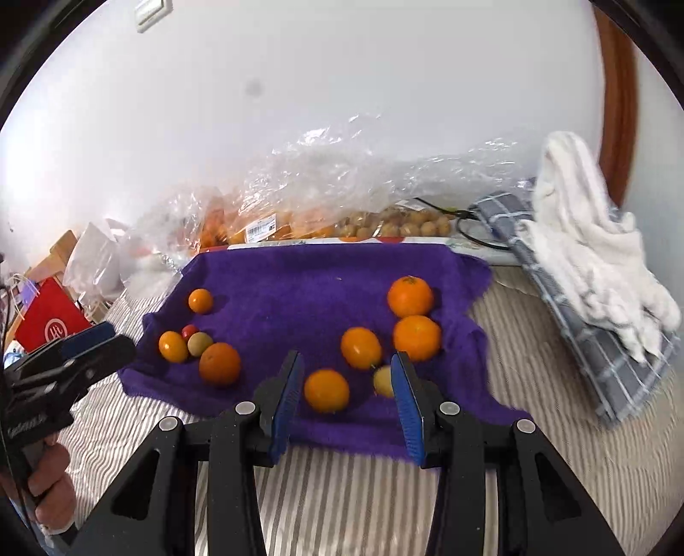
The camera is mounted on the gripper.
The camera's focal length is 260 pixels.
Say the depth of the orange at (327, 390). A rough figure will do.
18 centimetres

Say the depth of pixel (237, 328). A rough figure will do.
27 centimetres

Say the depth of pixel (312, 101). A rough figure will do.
32 centimetres

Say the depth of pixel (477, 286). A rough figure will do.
26 centimetres

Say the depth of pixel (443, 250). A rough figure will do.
27 centimetres

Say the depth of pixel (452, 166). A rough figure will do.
27 centimetres

